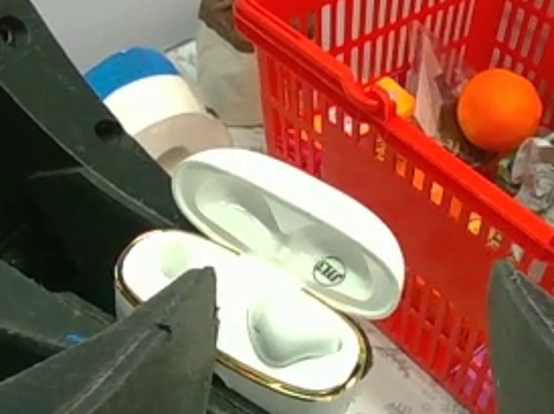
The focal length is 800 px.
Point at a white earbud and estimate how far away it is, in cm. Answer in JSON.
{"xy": [292, 328], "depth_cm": 15.3}
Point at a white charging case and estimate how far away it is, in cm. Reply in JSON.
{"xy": [306, 261], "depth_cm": 16.6}
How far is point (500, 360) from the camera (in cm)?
13.6
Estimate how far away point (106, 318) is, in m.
0.16
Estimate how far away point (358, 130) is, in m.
0.52
